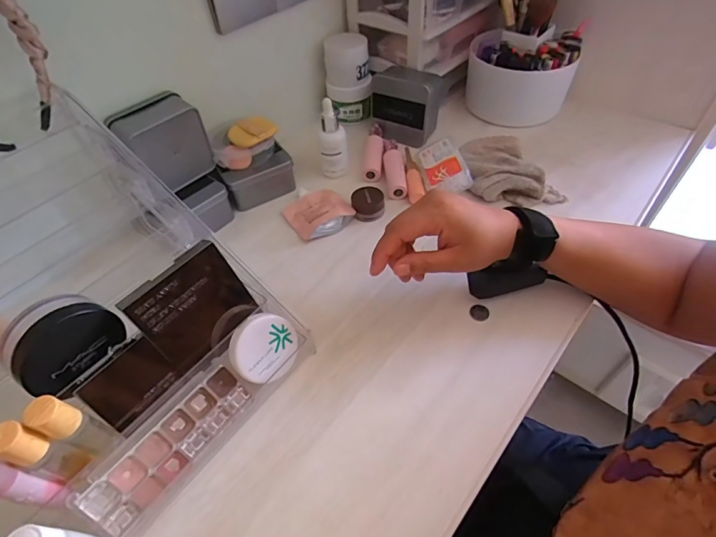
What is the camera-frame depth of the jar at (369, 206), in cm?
48.7
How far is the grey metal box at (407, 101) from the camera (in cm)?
56.1
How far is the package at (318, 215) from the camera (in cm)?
48.5
